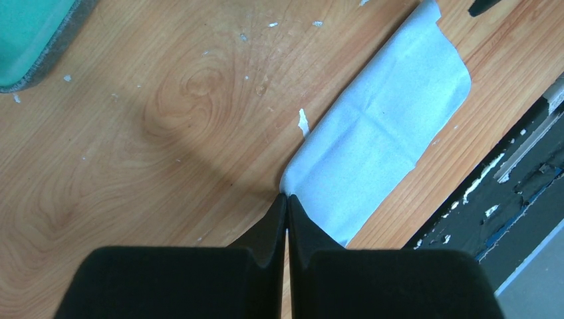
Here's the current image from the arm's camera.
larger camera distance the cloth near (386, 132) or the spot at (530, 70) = The spot at (530, 70).
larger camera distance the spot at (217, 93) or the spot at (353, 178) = The spot at (353, 178).
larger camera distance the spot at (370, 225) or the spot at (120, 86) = The spot at (370, 225).
